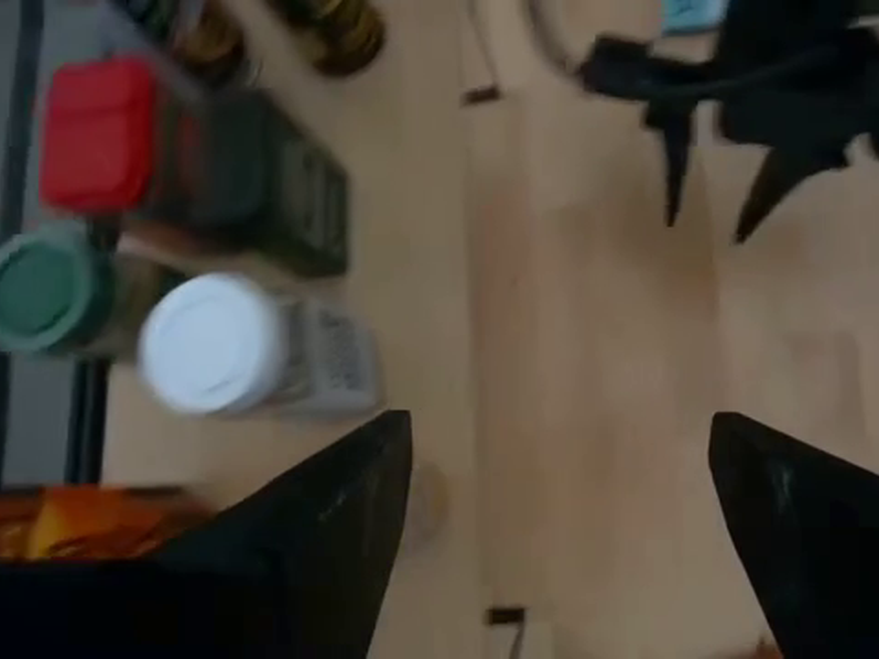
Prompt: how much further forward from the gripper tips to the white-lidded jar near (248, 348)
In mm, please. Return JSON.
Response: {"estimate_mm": 74}

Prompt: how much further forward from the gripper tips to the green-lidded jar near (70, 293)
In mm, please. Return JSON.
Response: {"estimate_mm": 92}

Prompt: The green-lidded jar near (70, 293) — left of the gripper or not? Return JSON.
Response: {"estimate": true}

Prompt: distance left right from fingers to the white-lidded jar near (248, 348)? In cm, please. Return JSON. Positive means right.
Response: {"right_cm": -9}

